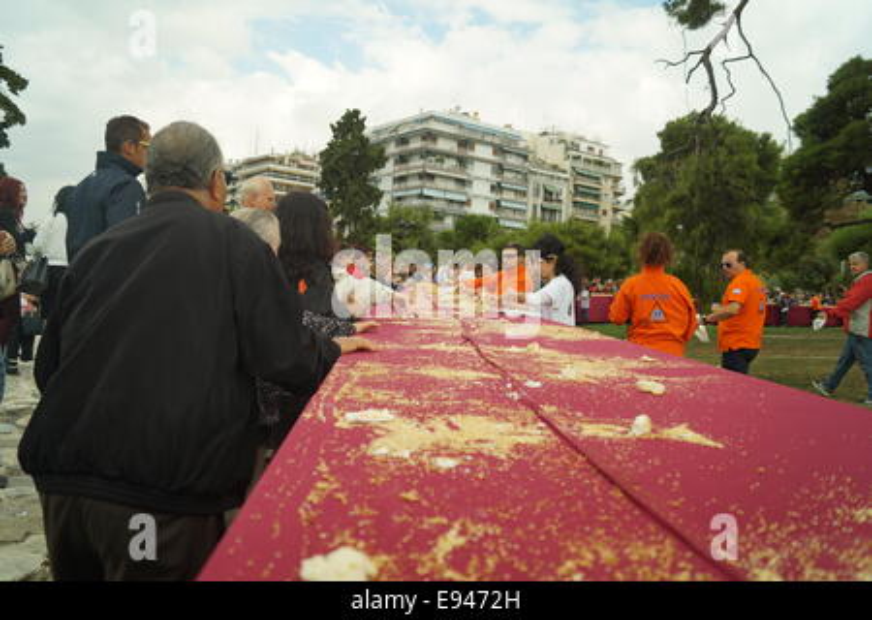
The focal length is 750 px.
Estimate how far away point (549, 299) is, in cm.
431.9
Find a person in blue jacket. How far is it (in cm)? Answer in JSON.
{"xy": [109, 185], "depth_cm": 296.8}
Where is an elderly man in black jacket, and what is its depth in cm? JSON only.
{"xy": [159, 374], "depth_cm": 161.9}
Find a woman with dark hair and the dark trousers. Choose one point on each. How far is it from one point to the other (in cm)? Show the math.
Woman with dark hair: at (314, 299), depth ~ 266.6 cm
Dark trousers: at (124, 541), depth ~ 161.0 cm
Difference in the image plane ~ 58.6 cm
Depth difference = 266.6 - 161.0 = 105.6 cm
Straight-line distance = sqrt(difference in the image plane**2 + depth difference**2) = sqrt(58.6**2 + 105.6**2) = 120.8 cm
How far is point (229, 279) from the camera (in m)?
1.701
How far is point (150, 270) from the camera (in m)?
1.663
